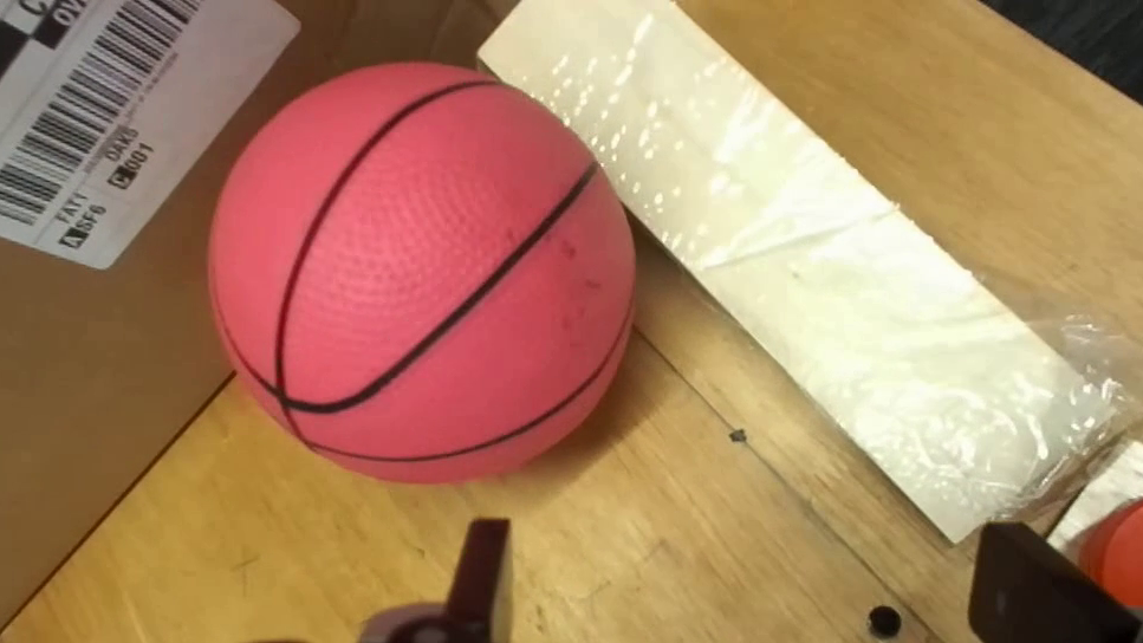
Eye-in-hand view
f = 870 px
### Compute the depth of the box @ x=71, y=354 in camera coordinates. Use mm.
299 millimeters.

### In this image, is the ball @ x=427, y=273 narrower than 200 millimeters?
Yes.

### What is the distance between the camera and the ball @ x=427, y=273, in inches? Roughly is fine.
8 inches.

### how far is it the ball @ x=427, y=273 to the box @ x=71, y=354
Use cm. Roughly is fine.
18 centimeters.

